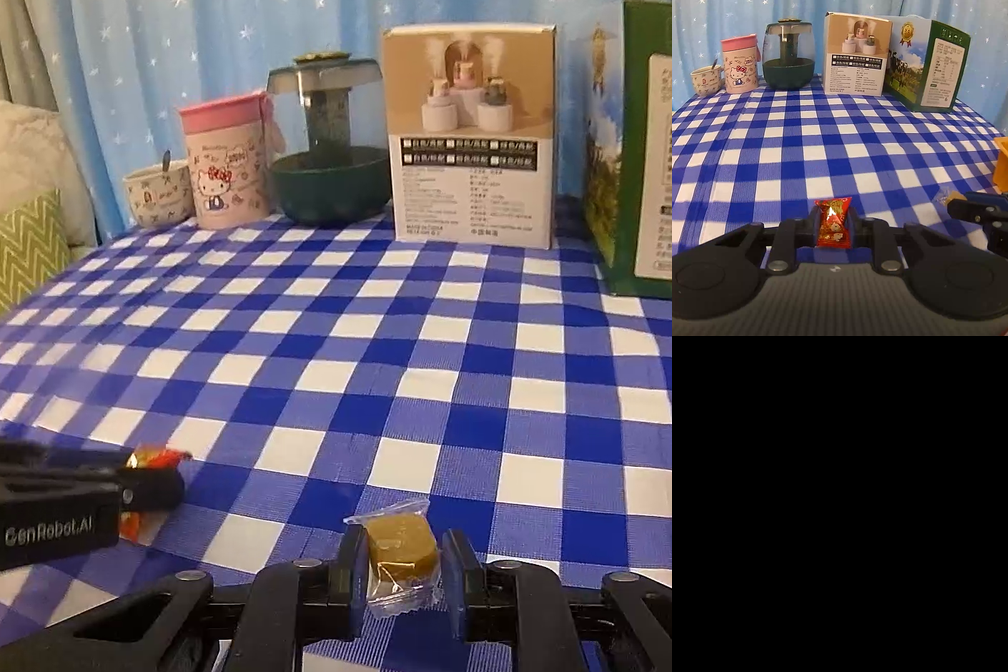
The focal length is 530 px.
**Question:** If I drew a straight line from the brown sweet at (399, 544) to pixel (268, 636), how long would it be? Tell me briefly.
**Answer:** My estimate is 67 millimetres.

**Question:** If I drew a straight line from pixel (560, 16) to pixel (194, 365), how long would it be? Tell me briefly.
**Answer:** My estimate is 501 millimetres.

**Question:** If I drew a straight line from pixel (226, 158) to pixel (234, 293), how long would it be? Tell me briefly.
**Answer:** My estimate is 201 millimetres.

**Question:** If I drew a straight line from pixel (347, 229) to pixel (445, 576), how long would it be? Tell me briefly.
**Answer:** My estimate is 417 millimetres.

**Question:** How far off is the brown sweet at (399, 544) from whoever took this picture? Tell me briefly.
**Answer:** Close to 128 millimetres.

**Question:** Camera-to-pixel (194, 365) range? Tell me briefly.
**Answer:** Depth: 327 millimetres.

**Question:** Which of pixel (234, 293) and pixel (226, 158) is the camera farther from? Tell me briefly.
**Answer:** Pixel (226, 158) is deeper.

